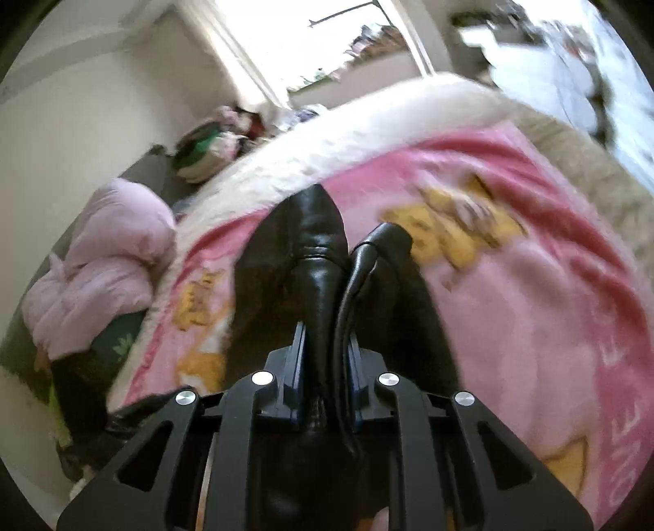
Guess how far the spot at <292, 145> is from the lens. No need to be exact. Tell me briefly. Approximately 113cm.
Could you tell me how far apart the spot at <203, 131> and the spot at <118, 311> really are? No need to be exact. Tell me briefly. ~170cm
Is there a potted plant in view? no
Where in the image do you see any blanket, and how far from the camera (in centimeters)? <531, 294>, 19cm
